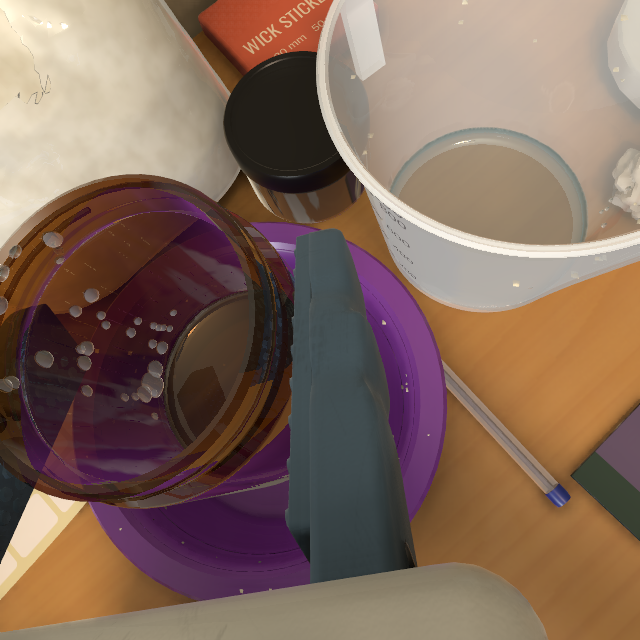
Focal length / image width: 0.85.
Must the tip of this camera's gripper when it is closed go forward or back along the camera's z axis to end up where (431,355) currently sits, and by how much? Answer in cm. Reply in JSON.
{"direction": "forward", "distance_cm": 7.7}

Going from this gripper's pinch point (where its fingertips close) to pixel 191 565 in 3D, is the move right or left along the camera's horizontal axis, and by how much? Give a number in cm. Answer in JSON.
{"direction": "left", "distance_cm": 4.5}

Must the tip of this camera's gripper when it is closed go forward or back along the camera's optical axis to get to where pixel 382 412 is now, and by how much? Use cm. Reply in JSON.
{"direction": "back", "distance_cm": 5.0}

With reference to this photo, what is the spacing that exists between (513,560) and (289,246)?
0.543 feet

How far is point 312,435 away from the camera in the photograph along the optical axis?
0.265ft

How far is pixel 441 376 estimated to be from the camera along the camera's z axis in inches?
8.29

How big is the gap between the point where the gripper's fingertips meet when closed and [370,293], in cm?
9.3

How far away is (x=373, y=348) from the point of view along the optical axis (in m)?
0.10

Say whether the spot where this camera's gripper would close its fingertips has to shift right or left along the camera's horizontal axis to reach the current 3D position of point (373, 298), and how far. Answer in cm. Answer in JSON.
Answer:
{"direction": "right", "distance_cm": 2.5}

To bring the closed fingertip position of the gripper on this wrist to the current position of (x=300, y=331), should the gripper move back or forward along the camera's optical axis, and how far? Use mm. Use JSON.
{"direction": "back", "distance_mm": 35}

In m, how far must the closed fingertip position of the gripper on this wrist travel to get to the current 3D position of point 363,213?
0.16

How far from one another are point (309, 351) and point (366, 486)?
3.1 cm

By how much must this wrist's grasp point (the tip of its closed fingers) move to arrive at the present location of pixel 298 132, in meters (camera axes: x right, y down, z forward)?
(-0.006, -0.072, 0.109)

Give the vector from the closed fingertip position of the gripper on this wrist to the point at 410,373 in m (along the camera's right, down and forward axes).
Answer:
(0.039, 0.033, 0.079)

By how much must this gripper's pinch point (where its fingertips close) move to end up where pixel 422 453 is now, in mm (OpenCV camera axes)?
(42, 62, 68)

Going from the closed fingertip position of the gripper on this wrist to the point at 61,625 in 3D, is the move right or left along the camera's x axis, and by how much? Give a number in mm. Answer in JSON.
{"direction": "left", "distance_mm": 25}

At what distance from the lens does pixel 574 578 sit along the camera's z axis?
0.23 m

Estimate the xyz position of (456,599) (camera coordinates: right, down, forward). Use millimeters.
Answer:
(12, 25, 49)

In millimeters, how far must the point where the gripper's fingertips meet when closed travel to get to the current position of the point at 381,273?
93

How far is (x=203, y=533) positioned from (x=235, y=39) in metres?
0.26
